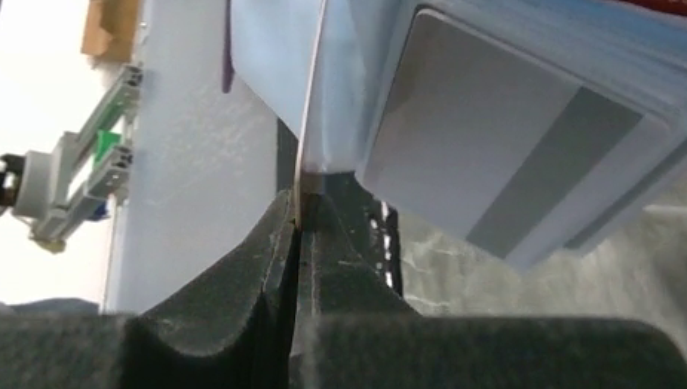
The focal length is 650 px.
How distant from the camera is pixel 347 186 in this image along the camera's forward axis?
1.275 feet

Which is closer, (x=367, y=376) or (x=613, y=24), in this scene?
(x=367, y=376)

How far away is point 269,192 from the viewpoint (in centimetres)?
46.8

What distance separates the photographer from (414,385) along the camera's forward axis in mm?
32

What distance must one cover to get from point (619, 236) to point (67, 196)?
926mm

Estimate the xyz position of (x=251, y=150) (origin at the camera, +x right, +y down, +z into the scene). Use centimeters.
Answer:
(-7.3, -3.5, 50.5)

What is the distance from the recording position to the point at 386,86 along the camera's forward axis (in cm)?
12.8

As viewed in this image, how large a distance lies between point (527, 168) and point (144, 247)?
0.623 meters

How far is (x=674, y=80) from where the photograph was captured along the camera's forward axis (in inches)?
4.15

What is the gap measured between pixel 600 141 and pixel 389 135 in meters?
0.043

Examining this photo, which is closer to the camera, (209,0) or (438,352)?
(438,352)

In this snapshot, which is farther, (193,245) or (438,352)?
(193,245)

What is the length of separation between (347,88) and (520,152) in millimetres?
37

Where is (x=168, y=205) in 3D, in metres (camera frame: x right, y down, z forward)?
(-0.178, 0.010, 0.654)

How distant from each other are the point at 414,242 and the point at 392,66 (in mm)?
214

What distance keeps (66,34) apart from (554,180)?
9.737 ft

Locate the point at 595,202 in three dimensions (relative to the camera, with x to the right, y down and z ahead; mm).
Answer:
(51, 1, 133)

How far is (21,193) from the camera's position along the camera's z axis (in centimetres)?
101.0

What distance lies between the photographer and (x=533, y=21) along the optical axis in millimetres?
105

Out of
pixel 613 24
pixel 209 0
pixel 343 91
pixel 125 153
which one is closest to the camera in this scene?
pixel 613 24

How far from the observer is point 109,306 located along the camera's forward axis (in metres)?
0.765

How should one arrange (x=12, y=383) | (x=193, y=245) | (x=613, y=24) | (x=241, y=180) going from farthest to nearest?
(x=193, y=245) → (x=241, y=180) → (x=613, y=24) → (x=12, y=383)

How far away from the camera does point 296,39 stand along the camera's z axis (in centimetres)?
15.4
